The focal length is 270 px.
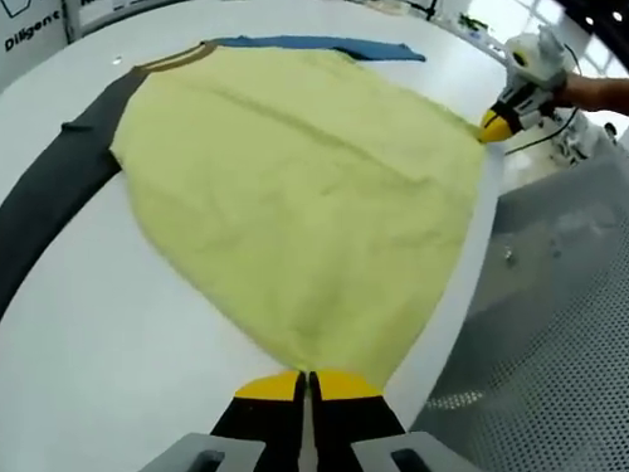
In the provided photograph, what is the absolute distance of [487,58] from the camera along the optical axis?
0.984 metres

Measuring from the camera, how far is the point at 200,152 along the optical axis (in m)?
0.187

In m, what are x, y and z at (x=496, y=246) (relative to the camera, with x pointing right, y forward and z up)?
(0.159, 0.195, -0.007)

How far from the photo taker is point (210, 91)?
0.768ft

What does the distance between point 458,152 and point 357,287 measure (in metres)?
0.212

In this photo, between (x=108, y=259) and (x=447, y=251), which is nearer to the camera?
(x=108, y=259)

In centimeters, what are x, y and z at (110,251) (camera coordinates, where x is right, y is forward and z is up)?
(-12.9, 13.3, -0.8)

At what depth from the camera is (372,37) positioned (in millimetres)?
498

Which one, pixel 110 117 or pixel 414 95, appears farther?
pixel 414 95

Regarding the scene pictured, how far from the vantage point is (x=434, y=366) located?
133mm

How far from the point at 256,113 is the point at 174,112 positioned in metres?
0.079

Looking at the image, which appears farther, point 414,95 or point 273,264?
point 414,95

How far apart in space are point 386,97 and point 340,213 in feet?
0.687

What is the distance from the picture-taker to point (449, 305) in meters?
0.157

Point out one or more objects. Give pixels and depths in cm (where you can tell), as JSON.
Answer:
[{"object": "worktop", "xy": [92, 378]}, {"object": "long-sleeved shirt", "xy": [306, 186], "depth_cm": 18.5}]

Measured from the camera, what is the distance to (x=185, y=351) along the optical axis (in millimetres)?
114

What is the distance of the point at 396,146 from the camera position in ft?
0.766

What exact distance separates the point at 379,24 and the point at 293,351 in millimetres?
934
